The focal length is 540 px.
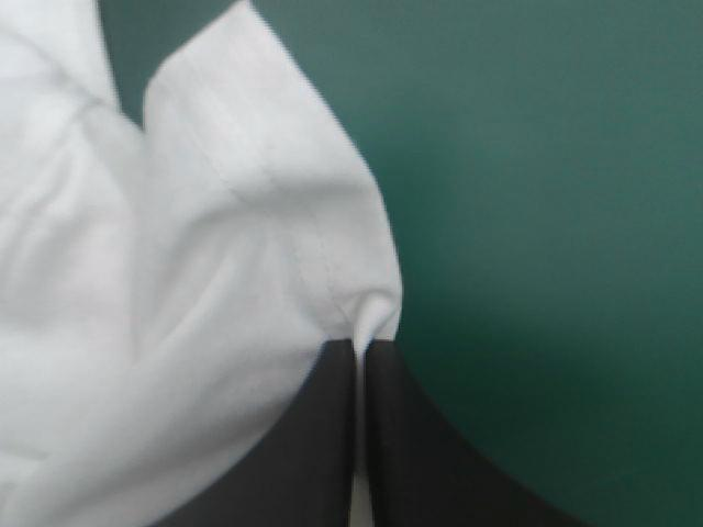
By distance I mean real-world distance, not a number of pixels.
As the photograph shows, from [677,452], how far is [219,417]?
0.104 metres

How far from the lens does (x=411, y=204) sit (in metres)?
0.119

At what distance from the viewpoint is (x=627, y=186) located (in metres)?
0.118

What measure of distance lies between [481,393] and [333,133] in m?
0.067

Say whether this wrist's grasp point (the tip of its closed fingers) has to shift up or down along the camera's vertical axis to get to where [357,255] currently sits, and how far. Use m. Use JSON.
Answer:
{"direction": "up", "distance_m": 0.028}

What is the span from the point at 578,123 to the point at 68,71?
111 millimetres

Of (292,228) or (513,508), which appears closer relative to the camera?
(513,508)

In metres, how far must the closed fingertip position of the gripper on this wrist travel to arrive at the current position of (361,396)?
0.011

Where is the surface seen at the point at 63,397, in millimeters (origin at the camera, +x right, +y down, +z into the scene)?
(-66, 37, 125)

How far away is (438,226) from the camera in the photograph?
4.70 inches

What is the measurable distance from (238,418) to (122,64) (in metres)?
0.082

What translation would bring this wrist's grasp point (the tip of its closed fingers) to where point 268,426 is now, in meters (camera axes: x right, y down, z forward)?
(-0.020, 0.011, 0.001)

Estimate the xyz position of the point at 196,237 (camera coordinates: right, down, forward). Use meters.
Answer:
(-0.034, 0.000, 0.119)

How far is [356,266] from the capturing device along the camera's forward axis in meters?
0.120

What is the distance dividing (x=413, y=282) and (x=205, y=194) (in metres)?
0.049

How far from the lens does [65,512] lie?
0.409 ft

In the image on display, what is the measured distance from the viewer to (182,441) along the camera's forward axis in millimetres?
122

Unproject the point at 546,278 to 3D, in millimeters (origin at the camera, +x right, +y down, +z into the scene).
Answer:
(43, 9, 120)

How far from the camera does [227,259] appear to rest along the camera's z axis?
0.119 m

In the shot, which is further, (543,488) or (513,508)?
(543,488)

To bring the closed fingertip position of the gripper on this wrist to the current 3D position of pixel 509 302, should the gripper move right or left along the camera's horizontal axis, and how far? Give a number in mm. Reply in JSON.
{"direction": "right", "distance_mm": 34}

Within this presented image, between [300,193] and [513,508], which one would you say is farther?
[300,193]

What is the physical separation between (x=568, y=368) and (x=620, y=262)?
0.086 ft

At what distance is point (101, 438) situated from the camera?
0.121 m

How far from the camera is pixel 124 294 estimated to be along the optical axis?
0.409ft
